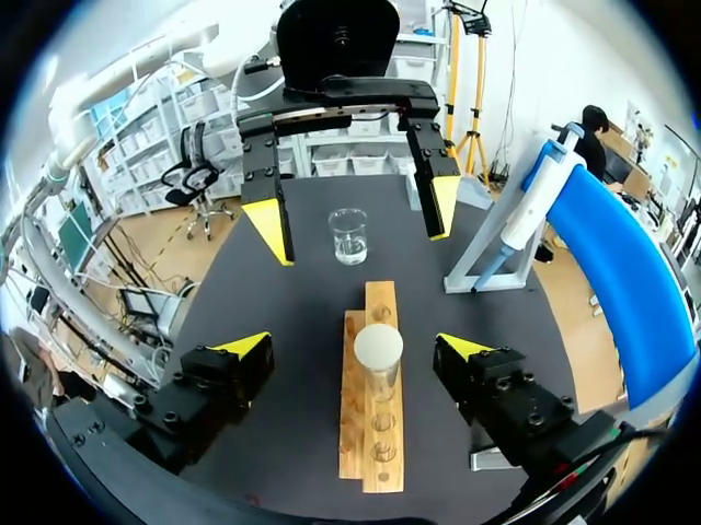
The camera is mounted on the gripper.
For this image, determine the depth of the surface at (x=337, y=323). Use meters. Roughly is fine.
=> 0.34 m
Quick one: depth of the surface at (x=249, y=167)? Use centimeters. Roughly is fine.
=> 12 cm
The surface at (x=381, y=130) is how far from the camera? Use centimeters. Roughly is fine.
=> 164 cm
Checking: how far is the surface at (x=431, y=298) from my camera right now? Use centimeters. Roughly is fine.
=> 36 cm
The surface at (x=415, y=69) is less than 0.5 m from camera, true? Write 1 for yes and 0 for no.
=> 0
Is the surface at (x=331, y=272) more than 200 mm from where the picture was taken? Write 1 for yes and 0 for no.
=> 1
